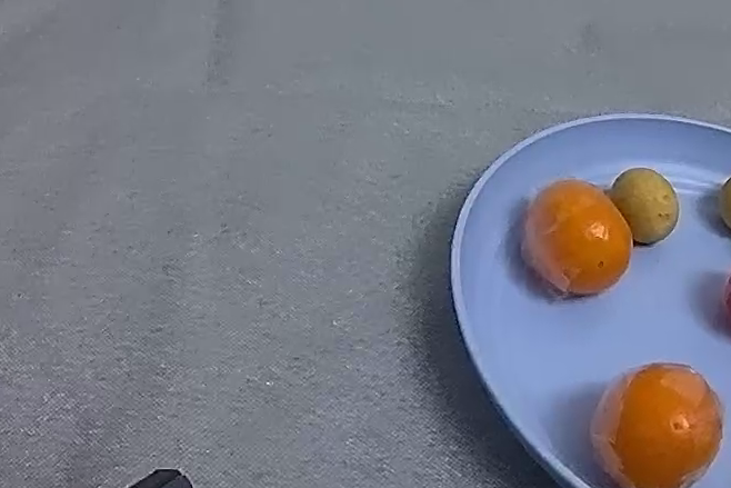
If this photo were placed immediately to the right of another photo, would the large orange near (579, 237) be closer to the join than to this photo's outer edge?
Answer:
No.
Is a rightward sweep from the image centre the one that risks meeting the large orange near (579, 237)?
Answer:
Yes.
